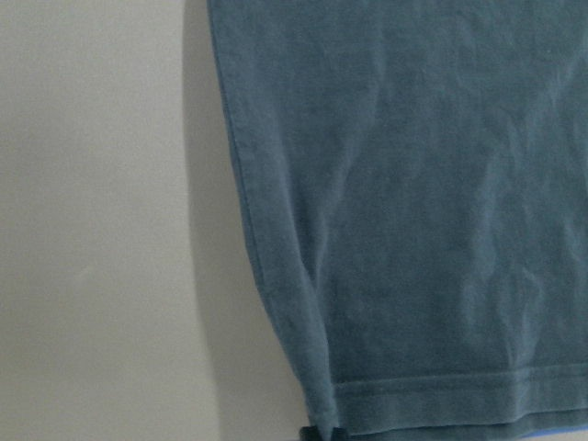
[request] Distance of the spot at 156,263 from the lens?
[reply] 18.6 centimetres.
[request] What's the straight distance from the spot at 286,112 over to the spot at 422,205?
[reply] 8.3 centimetres.
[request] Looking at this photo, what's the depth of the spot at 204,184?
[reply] 19.6 centimetres.
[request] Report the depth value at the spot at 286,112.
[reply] 21.1 centimetres.
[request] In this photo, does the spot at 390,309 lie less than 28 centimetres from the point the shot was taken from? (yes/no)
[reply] Yes.
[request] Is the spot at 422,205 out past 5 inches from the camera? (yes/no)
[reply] Yes.
